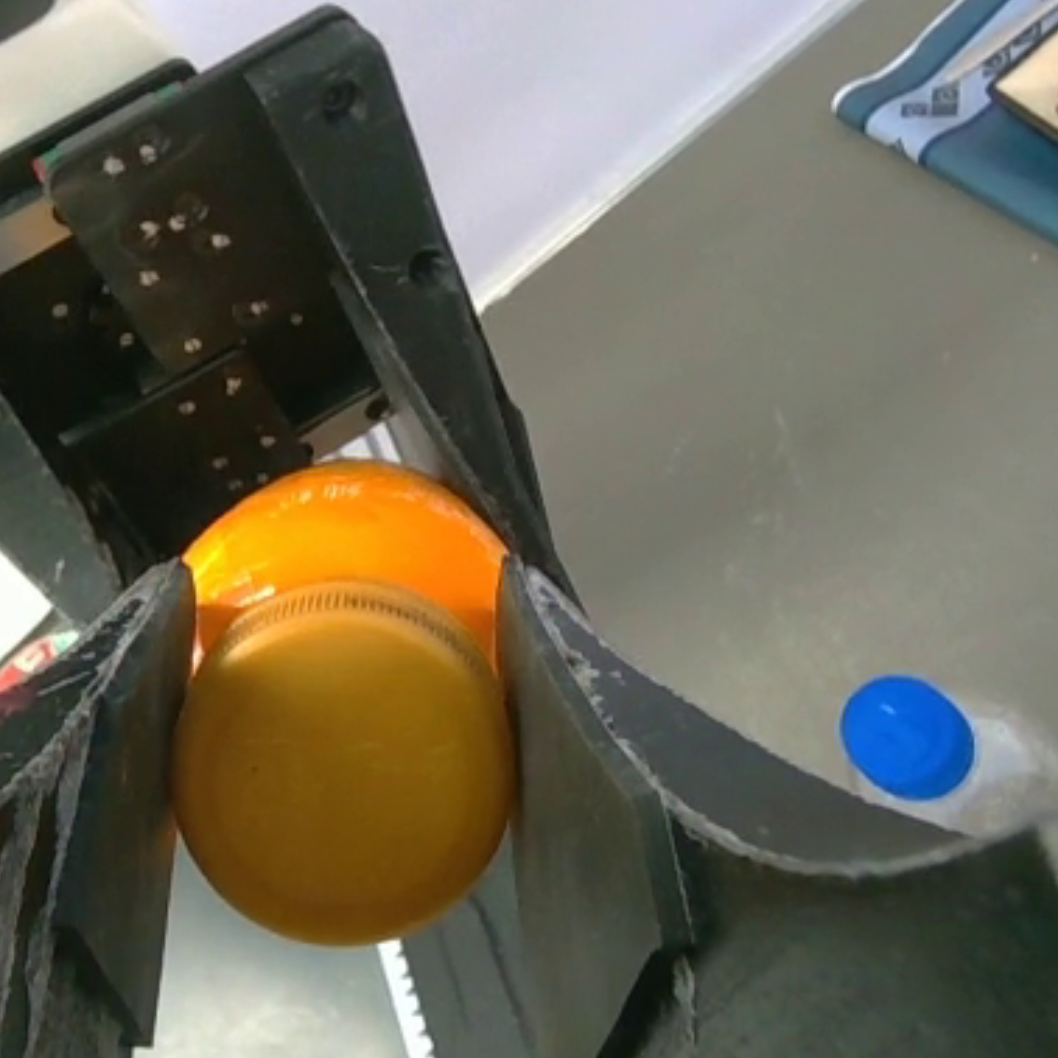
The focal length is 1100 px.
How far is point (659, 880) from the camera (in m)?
0.071
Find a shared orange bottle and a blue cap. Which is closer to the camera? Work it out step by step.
Shared orange bottle: at (345, 771), depth ≈ 12.1 cm
Blue cap: at (905, 734), depth ≈ 28.4 cm
Compare the depths: 12.1 < 28.4
Answer: shared orange bottle
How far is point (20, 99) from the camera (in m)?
0.184
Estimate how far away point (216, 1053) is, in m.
0.649
